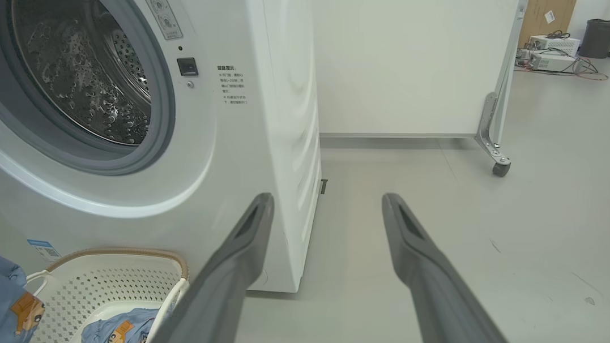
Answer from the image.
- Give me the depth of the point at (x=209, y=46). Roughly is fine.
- The point at (x=209, y=46) sits about 12 inches away.
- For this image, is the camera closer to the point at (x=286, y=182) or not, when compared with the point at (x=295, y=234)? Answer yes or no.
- yes
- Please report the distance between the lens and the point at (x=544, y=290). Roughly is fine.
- 21 inches.
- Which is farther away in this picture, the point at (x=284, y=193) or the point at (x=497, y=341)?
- Looks like the point at (x=284, y=193).
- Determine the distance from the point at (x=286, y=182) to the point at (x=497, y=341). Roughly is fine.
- Around 15 inches.
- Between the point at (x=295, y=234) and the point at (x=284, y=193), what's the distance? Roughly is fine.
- About 5 inches apart.
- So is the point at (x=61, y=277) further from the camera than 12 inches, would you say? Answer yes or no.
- yes
